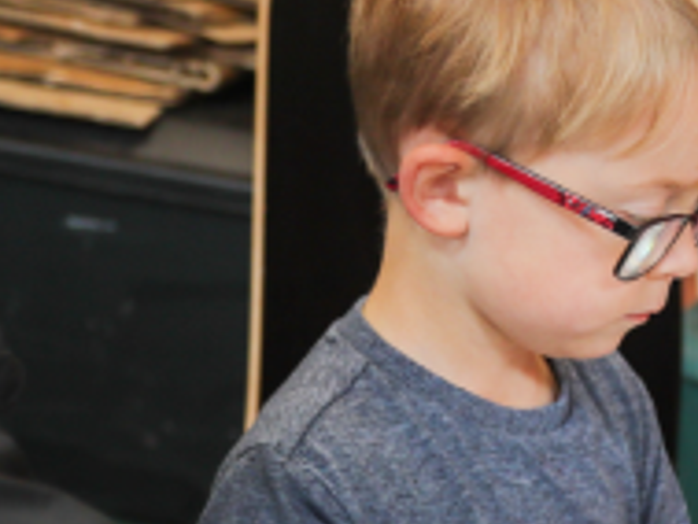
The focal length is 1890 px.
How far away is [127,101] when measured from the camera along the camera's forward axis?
2.68 m

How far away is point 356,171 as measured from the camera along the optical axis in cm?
158

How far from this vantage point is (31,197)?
2.65m

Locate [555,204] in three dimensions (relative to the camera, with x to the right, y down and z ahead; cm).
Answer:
(12, -3, 107)

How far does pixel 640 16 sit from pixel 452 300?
0.21m

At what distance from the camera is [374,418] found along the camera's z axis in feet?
3.65

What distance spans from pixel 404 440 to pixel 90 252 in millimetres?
1577

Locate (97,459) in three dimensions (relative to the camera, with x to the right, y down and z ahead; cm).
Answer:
(-35, 28, 274)

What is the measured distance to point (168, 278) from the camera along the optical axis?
2.60 m

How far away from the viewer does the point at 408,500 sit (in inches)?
43.3

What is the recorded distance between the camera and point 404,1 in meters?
1.11

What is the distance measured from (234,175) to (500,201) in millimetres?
1428

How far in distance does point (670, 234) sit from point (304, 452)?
24 centimetres

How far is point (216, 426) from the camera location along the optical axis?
2665 millimetres

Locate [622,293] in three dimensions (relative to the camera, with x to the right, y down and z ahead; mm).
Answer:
(156, 18, 1078)

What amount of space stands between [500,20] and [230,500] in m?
0.31

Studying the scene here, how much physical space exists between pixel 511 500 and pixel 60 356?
1653 millimetres

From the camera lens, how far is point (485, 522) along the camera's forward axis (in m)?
1.12
